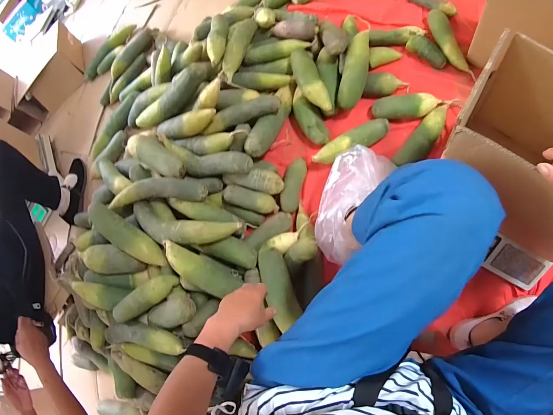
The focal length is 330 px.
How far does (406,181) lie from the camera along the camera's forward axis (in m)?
0.319

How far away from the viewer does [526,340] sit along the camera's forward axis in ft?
1.080

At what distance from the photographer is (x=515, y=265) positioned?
56.6cm

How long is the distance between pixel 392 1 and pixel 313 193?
0.641 metres

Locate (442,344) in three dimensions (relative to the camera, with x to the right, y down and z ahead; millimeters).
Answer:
(353, 317, 634)

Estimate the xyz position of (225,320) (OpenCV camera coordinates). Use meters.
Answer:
(-0.078, 0.155, 0.443)

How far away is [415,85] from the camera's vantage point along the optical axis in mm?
765

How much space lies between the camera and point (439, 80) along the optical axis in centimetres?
74.8

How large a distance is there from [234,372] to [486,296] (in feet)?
1.836

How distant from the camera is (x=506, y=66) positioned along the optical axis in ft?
1.329

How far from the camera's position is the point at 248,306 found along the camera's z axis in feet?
1.591

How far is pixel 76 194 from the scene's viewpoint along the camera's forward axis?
1049mm

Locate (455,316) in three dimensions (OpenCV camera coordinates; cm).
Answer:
(38.3, 25.1, 63.5)

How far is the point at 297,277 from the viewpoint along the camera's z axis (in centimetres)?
73.5

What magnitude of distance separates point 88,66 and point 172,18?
1.417ft
